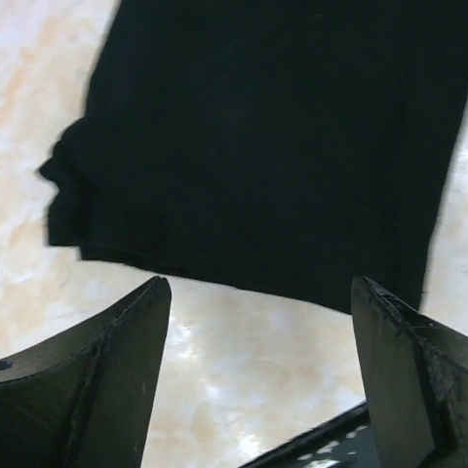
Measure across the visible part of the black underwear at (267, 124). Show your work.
Actual span ~ 18.8 cm
Opposite edges: (88, 88), (450, 161)
Span in pixels = sqrt((450 - 88)**2 + (161 - 88)**2) = 369 px
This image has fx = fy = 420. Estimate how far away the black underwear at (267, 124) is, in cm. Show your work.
Distance from the camera = focal length * actual span / span in pixels = 420 * 18.8 / 369 = 21.4 cm
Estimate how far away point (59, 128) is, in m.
0.24
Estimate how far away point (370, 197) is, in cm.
20.6
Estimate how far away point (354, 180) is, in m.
0.21
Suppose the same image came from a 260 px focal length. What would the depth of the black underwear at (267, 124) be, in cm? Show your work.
Distance from the camera = focal length * actual span / span in pixels = 260 * 18.8 / 369 = 13.2 cm
